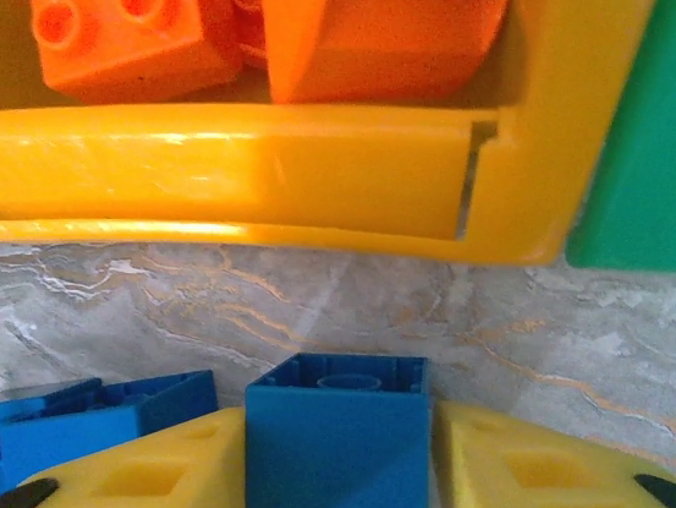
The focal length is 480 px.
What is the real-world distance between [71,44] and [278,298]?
6.6 centimetres

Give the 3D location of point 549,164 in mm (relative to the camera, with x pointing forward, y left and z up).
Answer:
(60, -27, 11)

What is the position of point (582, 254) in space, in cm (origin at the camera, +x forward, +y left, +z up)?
(7.1, -3.7, 0.0)

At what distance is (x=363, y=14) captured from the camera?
2.38 inches

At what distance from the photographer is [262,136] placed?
6.9 cm

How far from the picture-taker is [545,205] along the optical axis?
0.215 ft

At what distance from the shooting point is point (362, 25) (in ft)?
0.201

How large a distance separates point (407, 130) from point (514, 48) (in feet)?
0.057

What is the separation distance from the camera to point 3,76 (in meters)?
0.098

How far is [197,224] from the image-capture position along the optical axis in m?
0.083

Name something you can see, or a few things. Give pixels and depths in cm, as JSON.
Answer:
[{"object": "green bin", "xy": [657, 136], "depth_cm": 5.4}, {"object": "blue brick", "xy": [336, 442], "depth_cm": 8.2}]

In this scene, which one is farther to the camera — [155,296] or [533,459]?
[155,296]

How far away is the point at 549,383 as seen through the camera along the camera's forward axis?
4.08 inches

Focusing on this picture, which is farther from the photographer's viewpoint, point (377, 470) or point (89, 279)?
point (89, 279)

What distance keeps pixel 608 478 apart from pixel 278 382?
5.8cm

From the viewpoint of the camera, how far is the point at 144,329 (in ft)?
0.403

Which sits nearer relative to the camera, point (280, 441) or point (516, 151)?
point (516, 151)

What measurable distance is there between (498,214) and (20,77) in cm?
10.3
